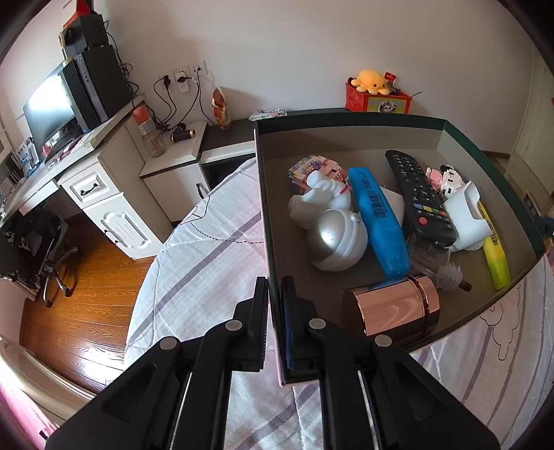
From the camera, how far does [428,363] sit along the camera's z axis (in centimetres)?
10.2

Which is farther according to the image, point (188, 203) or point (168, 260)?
point (188, 203)

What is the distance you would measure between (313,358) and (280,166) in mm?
206

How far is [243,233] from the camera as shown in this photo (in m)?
0.19

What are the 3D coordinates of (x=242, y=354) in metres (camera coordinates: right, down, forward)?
(-0.011, 0.045, 0.065)

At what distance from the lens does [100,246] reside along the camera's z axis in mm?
1179

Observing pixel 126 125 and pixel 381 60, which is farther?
pixel 381 60

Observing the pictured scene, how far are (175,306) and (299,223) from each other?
0.12m

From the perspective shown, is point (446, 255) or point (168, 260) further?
point (168, 260)

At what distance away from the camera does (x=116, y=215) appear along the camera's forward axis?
780 mm

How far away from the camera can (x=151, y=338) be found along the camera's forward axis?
0.14 m

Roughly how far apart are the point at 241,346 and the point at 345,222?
3.82 inches

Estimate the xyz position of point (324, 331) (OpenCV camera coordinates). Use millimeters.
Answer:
(20, 39, 72)

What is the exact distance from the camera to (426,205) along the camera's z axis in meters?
0.14

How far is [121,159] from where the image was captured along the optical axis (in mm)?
685

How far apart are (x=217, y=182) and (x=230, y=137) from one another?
0.23 m

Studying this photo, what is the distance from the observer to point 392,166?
0.634 ft

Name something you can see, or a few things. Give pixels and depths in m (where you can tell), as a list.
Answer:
- silver ball [335,242]: 0.131 m
- soft bed [208,249]: 0.186 m
- box [267,215]
- blue marker [377,222]: 0.137 m
- yellow marker [494,256]
- remote [420,197]: 0.149 m
